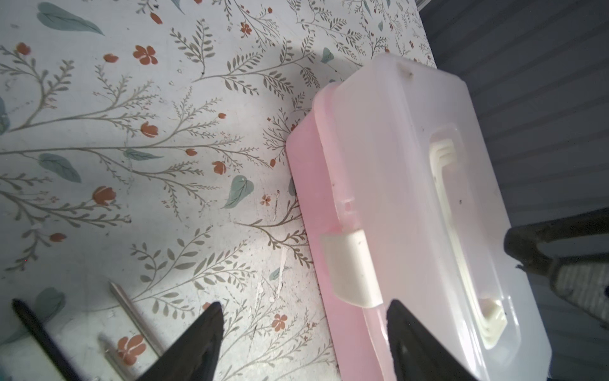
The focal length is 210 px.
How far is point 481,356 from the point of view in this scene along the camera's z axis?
0.124m

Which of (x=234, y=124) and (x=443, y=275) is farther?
(x=234, y=124)

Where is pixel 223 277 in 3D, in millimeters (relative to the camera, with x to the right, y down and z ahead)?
(-65, 65, 171)

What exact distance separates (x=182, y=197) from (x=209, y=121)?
6.8 cm

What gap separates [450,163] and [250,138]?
0.555ft

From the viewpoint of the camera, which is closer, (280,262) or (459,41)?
(280,262)

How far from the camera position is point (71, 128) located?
0.458 feet

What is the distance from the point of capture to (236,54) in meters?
0.219

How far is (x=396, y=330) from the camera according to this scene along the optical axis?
0.279 feet

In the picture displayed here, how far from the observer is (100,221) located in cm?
13.8

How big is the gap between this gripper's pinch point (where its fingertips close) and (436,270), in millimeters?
81

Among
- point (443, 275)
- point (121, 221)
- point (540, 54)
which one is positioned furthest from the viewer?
point (540, 54)

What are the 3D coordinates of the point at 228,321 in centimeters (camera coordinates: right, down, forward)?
(-5.9, 9.6, 16.7)

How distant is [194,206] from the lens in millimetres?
170

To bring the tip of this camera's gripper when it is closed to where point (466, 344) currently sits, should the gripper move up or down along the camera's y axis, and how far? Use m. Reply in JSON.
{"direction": "down", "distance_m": 0.030}

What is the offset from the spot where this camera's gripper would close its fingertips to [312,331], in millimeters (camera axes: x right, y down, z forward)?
(8, 74, 109)

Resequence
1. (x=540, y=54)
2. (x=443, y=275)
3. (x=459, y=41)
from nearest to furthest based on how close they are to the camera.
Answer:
1. (x=443, y=275)
2. (x=540, y=54)
3. (x=459, y=41)

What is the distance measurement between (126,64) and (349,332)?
27.1cm

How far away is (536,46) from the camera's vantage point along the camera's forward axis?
442 millimetres

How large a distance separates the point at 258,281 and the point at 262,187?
7.8 cm

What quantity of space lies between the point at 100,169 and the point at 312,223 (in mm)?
163

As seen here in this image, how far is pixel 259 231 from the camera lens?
7.66 inches

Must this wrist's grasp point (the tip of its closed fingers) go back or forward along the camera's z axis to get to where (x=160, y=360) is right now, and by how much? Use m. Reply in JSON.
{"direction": "back", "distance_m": 0.031}

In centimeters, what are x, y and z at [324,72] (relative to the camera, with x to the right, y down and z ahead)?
(2.7, -15.0, 29.1)

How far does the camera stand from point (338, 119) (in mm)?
152
